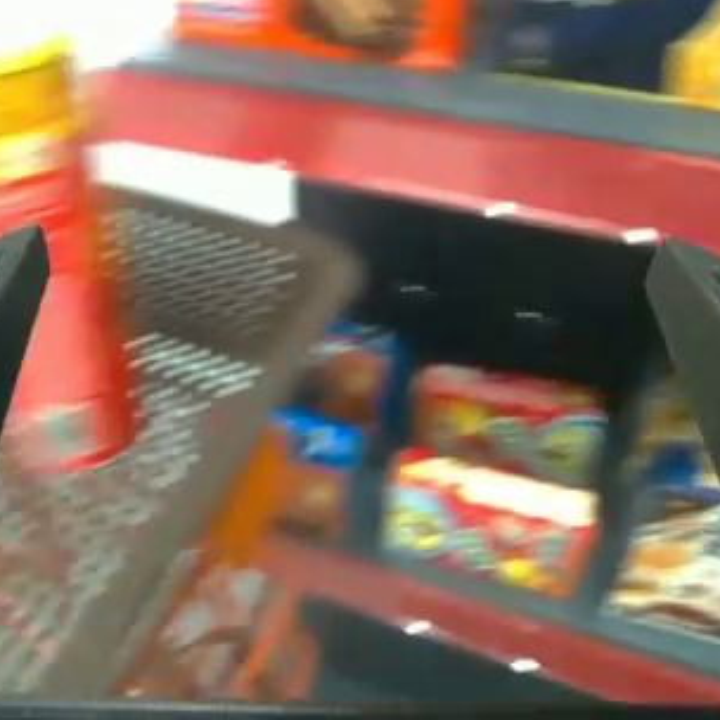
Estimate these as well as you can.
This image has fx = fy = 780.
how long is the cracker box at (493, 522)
145mm

